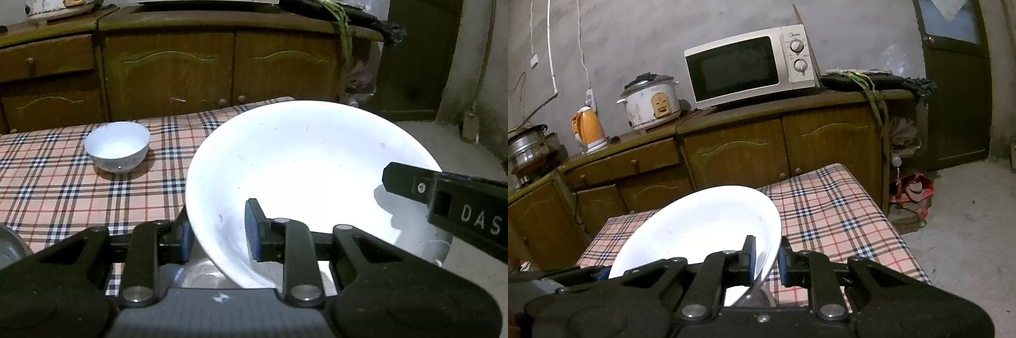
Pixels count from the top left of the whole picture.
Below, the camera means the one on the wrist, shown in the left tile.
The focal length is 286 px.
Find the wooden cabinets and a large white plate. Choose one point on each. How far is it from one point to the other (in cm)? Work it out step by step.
Wooden cabinets: at (171, 74), depth ≈ 80.6 cm
Large white plate: at (305, 185), depth ≈ 19.6 cm
Offset in the image plane ≈ 31.1 cm
Depth offset = 80.6 - 19.6 = 61.0 cm
Total distance = sqrt(offset in the image plane^2 + depth offset^2) = sqrt(31.1^2 + 61.0^2) = 68.5 cm
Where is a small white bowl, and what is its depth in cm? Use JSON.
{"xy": [117, 147], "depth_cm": 56.2}
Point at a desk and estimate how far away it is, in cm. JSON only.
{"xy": [44, 185], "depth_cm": 48.6}
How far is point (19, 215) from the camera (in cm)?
41.0
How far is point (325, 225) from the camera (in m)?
0.179
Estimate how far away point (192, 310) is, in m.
0.055
